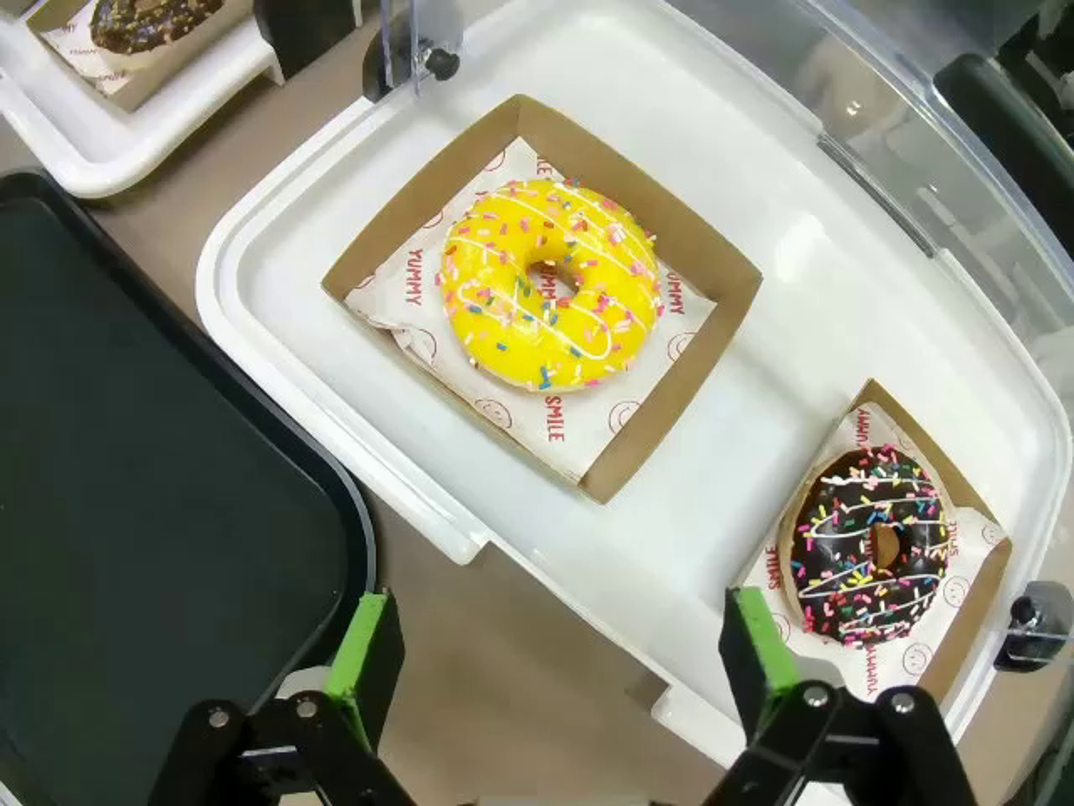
Operator: Would you say the yellow-glazed sprinkled donut near (534, 343) is narrower than 5 inches? Answer yes or no.
Robot: yes
Operator: Look at the black tray near (188, 554): is the chocolate donut near (870, 541) to its left or its right in the photo?
Robot: right
Operator: To get to the black tray near (188, 554), does the yellow-glazed sprinkled donut near (534, 343) need to travel up or down in the frame?
Robot: down
